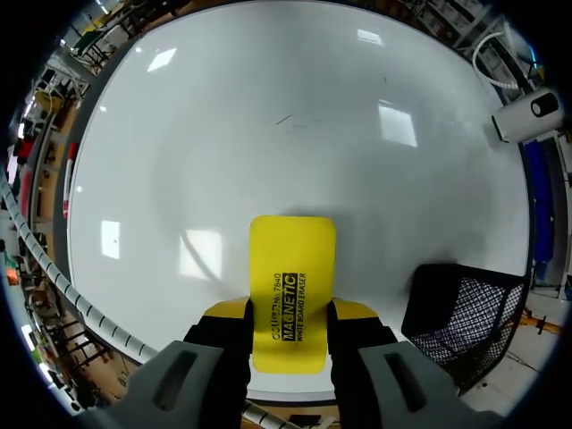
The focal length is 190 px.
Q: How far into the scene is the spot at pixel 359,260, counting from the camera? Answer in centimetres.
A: About 13.7 centimetres
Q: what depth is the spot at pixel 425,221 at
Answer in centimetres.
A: About 13.9 centimetres
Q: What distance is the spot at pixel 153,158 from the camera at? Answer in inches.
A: About 5.5 inches
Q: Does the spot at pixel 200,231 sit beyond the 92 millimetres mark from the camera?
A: Yes
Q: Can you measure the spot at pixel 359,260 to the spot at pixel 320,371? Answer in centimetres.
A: About 8.7 centimetres
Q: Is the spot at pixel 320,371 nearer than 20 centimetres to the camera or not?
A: Yes
